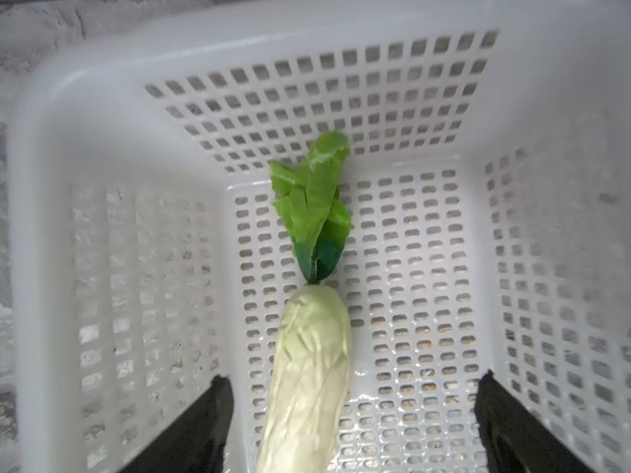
**lateral delta fingertips to the food near 309,386
Roughly is fine.**
24 millimeters to the left

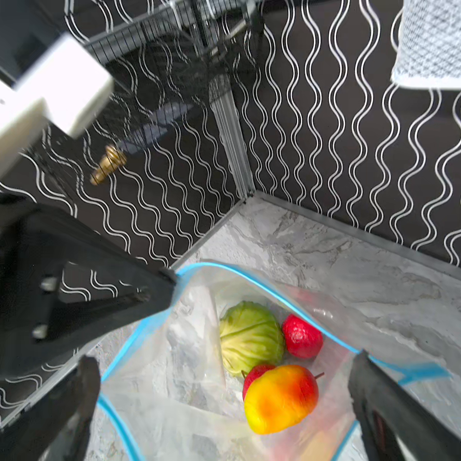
**lateral delta fingertips to the cabbage near 252,338
Roughly is fine.**
39 millimeters to the right

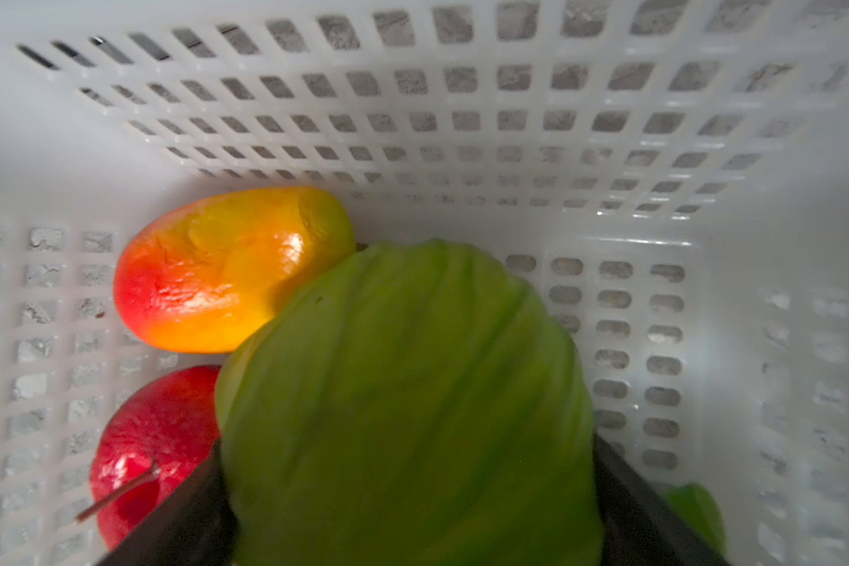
**lateral delta fingertips to the white perforated plastic basket near 672,93
Roughly is fine.**
50 millimeters to the right

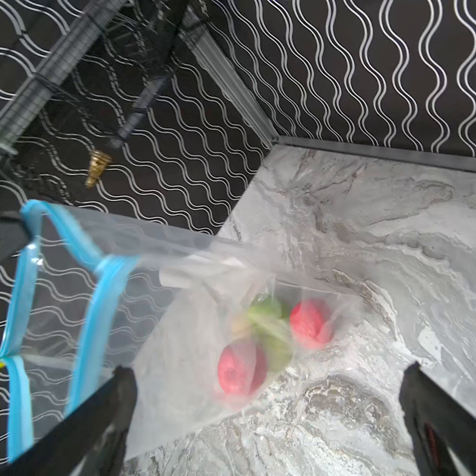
**lateral delta fingertips to the wrinkled red fruit near 312,336
Roughly is fine.**
63 millimeters to the right

